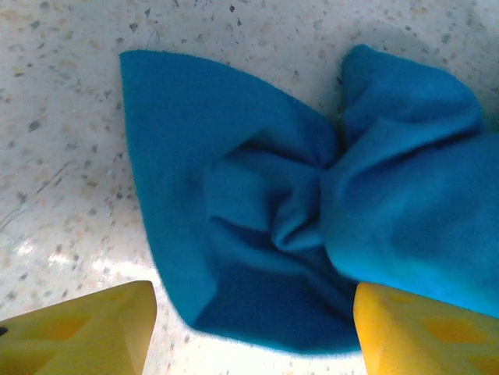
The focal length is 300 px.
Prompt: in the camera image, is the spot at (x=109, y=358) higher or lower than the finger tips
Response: Lower

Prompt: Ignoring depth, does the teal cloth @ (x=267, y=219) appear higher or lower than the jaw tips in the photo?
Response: Higher

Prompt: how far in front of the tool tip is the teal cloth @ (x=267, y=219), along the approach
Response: Approx. 0.034 meters

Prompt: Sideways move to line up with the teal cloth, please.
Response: Right: 0.005 meters

